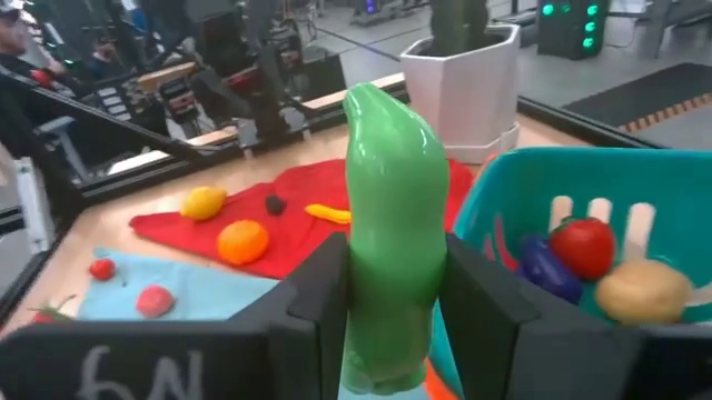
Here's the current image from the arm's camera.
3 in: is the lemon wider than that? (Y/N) N
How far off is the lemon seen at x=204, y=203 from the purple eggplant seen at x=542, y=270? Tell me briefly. It's about 15.6 in.
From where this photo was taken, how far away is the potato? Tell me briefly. Depth: 8.9 in.
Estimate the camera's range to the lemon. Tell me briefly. About 18.5 in.
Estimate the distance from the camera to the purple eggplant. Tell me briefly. 10.3 in or so.
